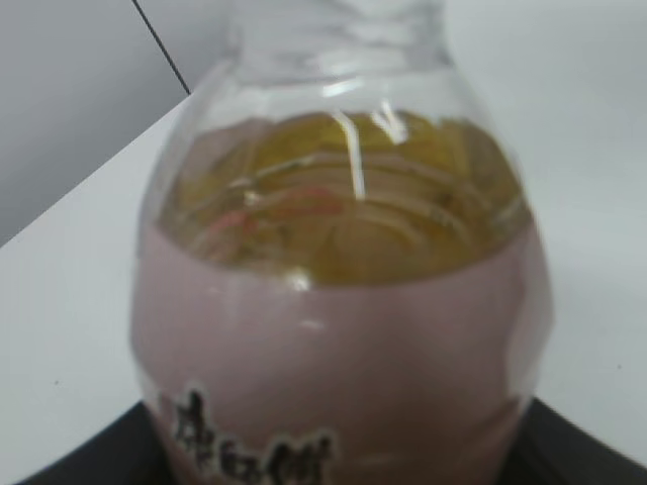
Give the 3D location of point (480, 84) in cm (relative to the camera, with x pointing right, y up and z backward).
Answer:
(11.5, 10.3, -36.4)

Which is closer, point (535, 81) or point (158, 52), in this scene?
point (535, 81)

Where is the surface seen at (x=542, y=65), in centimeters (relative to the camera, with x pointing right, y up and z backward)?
(15.6, 11.5, -35.8)

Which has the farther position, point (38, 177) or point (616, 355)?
point (38, 177)

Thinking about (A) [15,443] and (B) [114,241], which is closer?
(A) [15,443]

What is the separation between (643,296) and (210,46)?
1.722 ft

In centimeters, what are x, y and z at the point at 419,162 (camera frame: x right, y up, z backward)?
(6.9, 4.6, -35.8)

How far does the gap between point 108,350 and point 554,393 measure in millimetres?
237

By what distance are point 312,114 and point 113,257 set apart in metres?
0.190

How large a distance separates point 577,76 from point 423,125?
10.7 cm

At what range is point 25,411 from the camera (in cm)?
27.9

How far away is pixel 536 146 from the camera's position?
30.4cm

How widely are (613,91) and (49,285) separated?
0.397 metres

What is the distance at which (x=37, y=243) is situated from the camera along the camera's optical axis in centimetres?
39.1

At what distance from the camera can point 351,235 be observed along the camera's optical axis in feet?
1.085

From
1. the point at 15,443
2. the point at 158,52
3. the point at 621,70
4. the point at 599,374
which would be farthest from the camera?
the point at 158,52

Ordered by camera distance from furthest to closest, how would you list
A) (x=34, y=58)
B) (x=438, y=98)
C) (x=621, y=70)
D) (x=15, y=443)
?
(x=34, y=58) > (x=438, y=98) > (x=621, y=70) > (x=15, y=443)

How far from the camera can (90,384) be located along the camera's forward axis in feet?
0.915

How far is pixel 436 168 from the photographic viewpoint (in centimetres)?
35.1

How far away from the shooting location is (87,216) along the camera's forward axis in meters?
0.396

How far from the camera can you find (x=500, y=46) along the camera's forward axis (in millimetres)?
388

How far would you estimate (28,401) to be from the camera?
0.284 meters

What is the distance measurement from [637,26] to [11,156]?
1.751ft
